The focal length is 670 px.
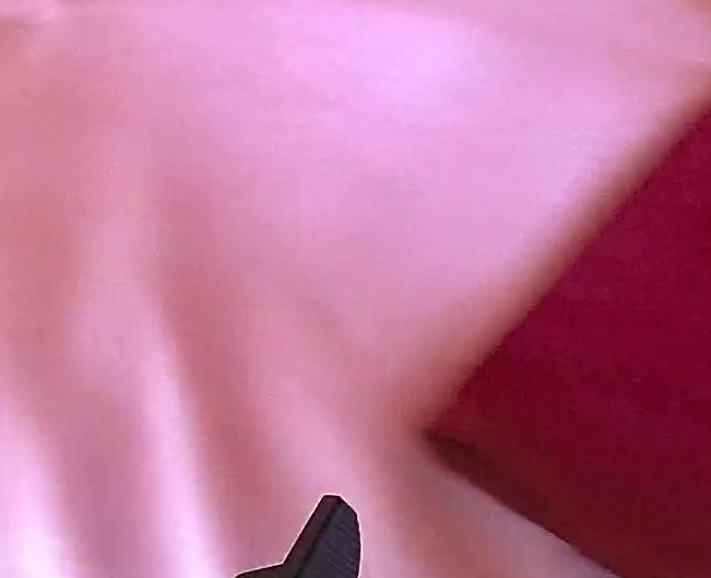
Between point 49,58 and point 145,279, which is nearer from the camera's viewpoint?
point 145,279

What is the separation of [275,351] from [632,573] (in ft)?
0.382

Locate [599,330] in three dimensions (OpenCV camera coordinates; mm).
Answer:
(69, 12, 182)

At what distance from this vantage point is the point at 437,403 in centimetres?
18.7

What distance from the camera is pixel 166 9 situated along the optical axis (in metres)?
0.306

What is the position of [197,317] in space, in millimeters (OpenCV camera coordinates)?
(-49, 8, 202)

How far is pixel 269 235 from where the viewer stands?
0.223 meters

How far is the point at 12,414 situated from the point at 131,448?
4.2 centimetres

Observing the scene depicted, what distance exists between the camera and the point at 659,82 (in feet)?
0.953

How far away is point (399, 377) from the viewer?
19.3cm

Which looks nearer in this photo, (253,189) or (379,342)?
(379,342)

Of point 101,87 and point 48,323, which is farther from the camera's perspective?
point 101,87

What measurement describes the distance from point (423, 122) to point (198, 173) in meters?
0.091

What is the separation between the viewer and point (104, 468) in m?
0.171

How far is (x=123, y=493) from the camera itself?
16.7cm

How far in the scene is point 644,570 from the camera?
5.66 inches

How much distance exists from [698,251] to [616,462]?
8.5 centimetres

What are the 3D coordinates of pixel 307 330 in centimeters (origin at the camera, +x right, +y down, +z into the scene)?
(-1.5, 1.2, 20.2)

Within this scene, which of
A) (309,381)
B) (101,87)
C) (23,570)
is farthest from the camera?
(101,87)

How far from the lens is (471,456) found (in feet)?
0.554

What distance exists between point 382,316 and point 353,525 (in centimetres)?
10.4

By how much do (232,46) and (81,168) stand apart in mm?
92

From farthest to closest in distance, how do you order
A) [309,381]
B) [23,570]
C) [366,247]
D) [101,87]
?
[101,87] > [366,247] > [309,381] > [23,570]
